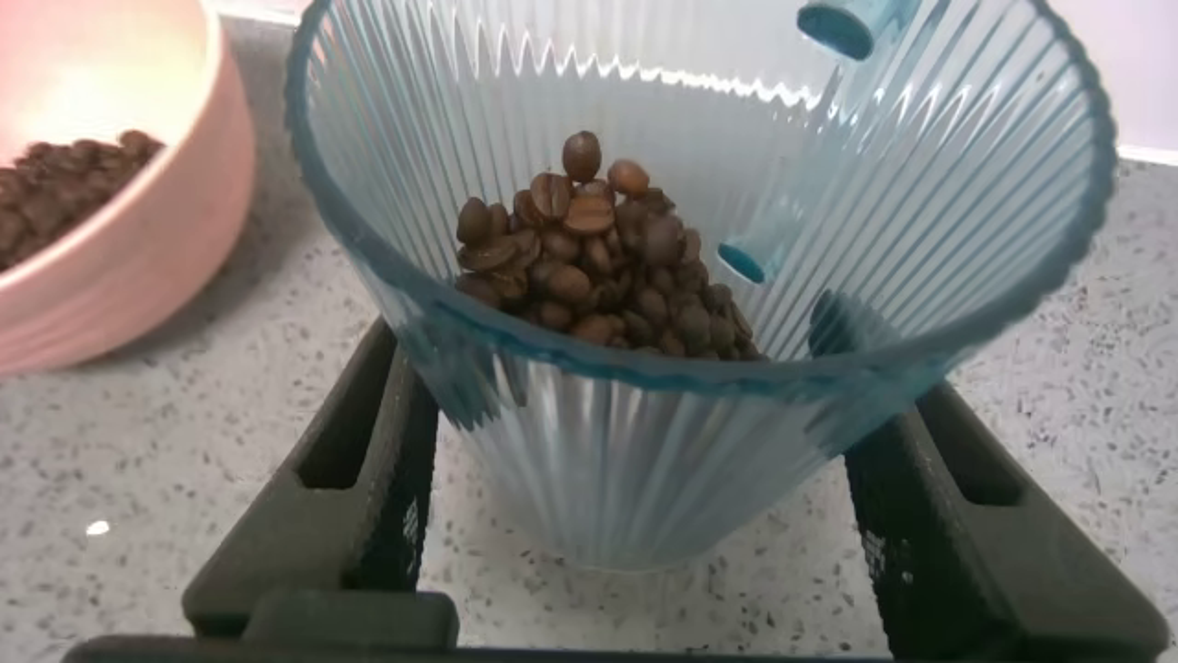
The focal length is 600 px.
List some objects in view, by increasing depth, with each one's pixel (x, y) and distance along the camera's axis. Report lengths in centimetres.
1. brown coffee bean: [553, 315], 11.3 cm
2. brown coffee bean: [569, 284], 11.4 cm
3. brown coffee bean: [497, 253], 11.7 cm
4. brown coffee bean: [558, 245], 11.8 cm
5. brown coffee bean: [595, 249], 11.8 cm
6. brown coffee bean: [473, 229], 11.9 cm
7. brown coffee bean: [588, 216], 11.9 cm
8. brown coffee bean: [661, 234], 11.9 cm
9. brown coffee bean: [650, 304], 12.0 cm
10. brown coffee bean: [551, 192], 12.0 cm
11. pink bowl: [70, 70], 20.8 cm

